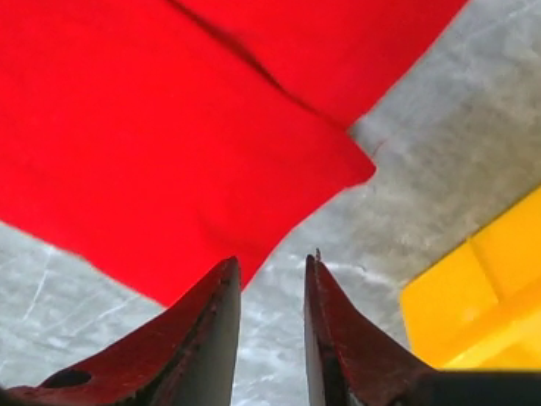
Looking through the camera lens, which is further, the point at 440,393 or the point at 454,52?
the point at 454,52

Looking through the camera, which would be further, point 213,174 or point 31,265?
point 31,265

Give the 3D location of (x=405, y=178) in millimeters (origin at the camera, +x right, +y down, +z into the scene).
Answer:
(56, -10, 241)

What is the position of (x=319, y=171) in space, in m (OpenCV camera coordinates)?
(0.020, -0.013, 0.232)

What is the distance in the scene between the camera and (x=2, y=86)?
0.199m

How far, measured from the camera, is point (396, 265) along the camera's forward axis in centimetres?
27.2

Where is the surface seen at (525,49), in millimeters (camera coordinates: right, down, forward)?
(94, -57, 209)

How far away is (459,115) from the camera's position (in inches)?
8.82

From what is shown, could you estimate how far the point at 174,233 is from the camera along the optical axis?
0.244 meters

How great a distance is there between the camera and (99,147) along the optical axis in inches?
8.52

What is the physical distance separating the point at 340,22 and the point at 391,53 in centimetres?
2.2

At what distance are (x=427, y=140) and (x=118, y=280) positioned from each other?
144 millimetres

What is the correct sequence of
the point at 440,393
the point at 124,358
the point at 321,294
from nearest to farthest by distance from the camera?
the point at 440,393 → the point at 124,358 → the point at 321,294

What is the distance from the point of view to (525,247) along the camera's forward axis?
0.228 metres

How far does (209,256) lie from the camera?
0.833ft

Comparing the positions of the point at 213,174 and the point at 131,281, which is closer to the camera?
the point at 213,174

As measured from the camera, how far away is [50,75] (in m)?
0.198

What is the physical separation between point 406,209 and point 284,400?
145mm

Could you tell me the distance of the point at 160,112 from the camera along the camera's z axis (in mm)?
210

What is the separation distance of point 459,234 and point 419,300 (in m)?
0.036

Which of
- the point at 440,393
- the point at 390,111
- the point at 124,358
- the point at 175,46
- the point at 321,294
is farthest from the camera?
the point at 390,111

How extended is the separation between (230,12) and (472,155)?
0.380 feet

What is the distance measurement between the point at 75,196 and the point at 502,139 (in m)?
0.172
